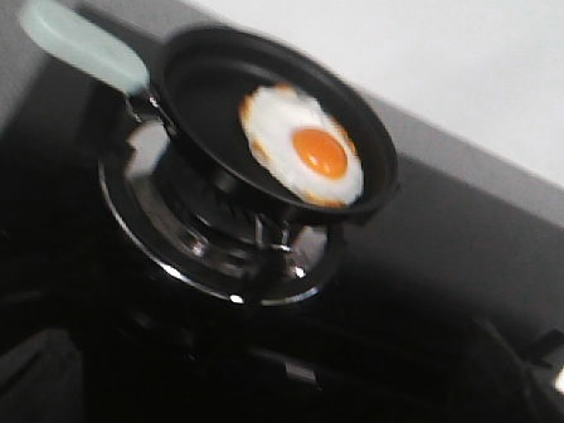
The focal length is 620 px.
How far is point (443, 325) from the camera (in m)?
0.464
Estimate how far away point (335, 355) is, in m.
0.390
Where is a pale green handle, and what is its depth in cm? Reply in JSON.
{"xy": [58, 30], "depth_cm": 27.2}
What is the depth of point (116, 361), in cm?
31.1
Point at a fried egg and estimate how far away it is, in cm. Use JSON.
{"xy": [304, 147], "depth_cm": 37.8}
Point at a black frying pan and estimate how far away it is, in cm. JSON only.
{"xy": [209, 68], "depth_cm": 40.6}
